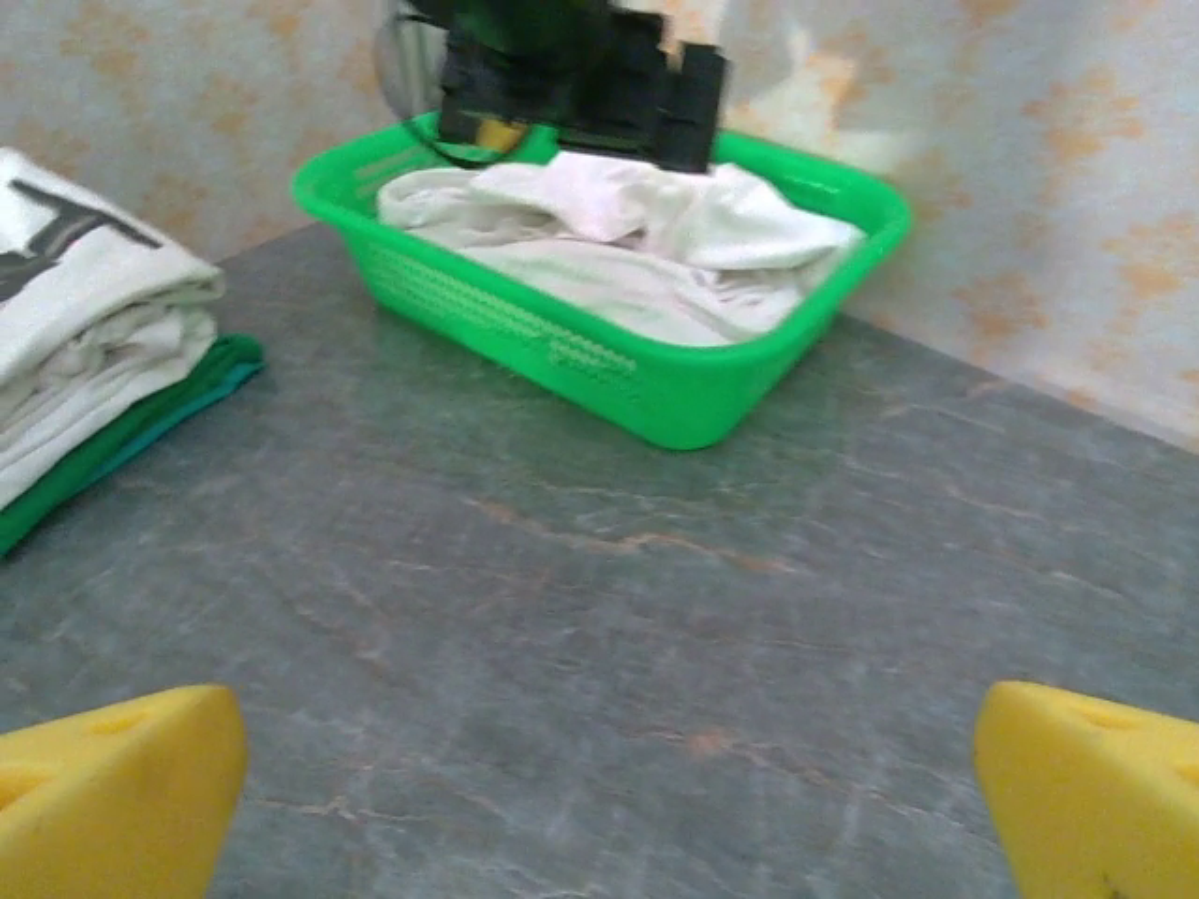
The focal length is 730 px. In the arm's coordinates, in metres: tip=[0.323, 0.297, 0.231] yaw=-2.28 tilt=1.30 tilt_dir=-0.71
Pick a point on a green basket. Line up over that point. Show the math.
Green basket: pixel (619, 356)
Going straight down, the gripper lands: below the picture
Error right in the picture ~ 0.006 m
Error up in the picture ~ 0.279 m
Picture right, in the arm's axes = (cos(yaw), sin(yaw)) = (cos(-2.28), sin(-2.28)) = (-0.651, -0.759)
Picture up, in the arm's axes = (-sin(yaw), cos(yaw)) = (0.759, -0.651)
Move = error right * picture right + error up * picture up = 0.006 * (-0.651, -0.759) + 0.279 * (0.759, -0.651) = (0.208, -0.186) m
Target = tip + move = (0.323, 0.297) + (0.208, -0.186) = (0.531, 0.111) m
Distance to move = sqrt(0.208**2 + (-0.186)**2) = 0.279 m
Lined up before moving (within 0.02 m)? 0.279 >= 0.02, so no
